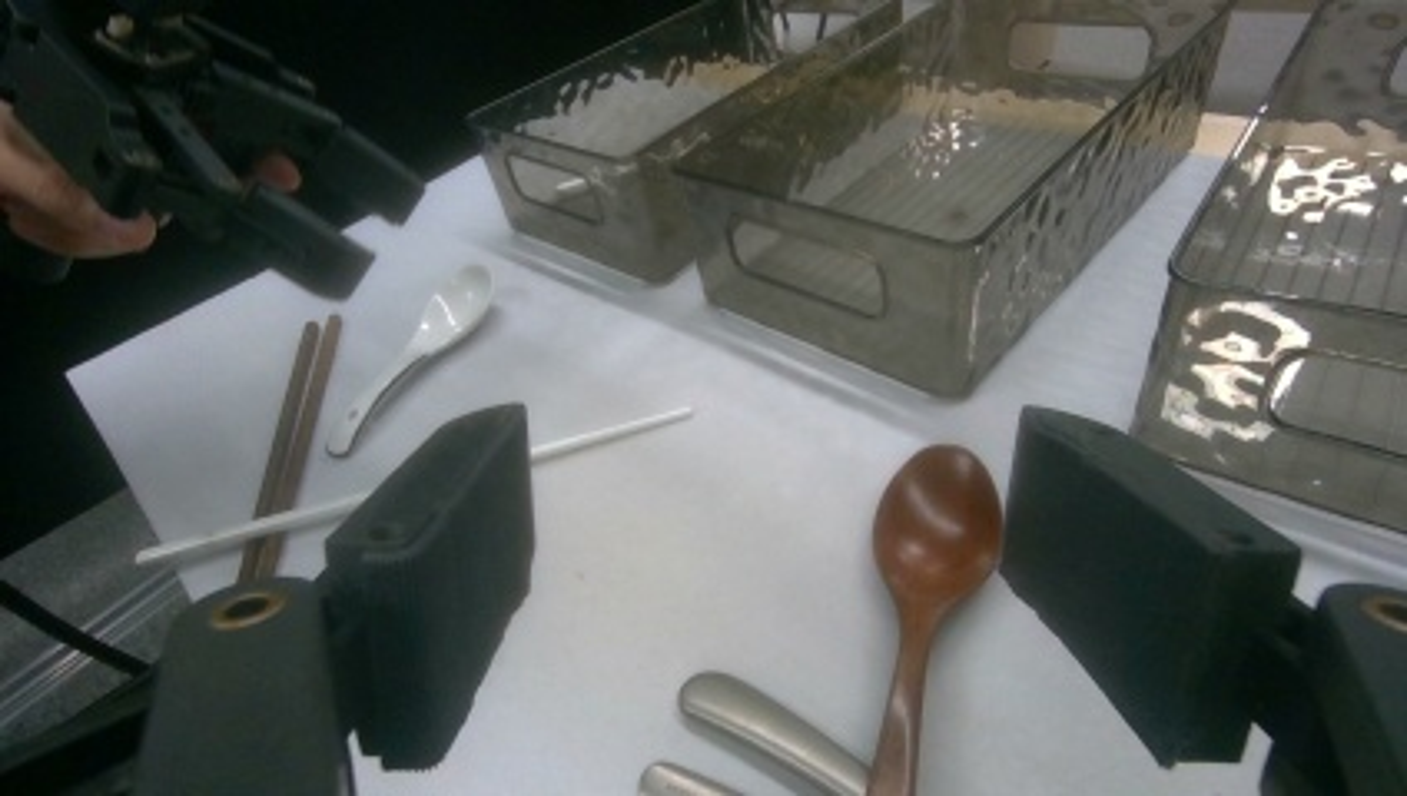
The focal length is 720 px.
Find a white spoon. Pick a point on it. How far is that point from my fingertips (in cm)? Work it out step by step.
Where the fingertips would meet: pixel (759, 440), depth: about 11.2 cm
White spoon: pixel (456, 306), depth: about 40.9 cm
Ahead = object depth - fingertip depth = 40.9 - 11.2 = 29.7 cm
Right of the fingertips: about -14.8 cm
Down from the fingertips: about -5.8 cm
Straight-line distance = sqrt(ahead^2 + right^2 + down^2) = sqrt(29.7^2 + (-14.8)^2 + (-5.8)^2) = 33.7 cm
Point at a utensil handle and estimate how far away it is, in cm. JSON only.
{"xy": [721, 701], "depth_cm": 21.7}
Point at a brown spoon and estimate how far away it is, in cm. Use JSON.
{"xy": [940, 505], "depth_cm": 24.0}
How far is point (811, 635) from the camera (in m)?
0.236
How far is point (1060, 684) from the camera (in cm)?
21.0
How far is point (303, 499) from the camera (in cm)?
33.4
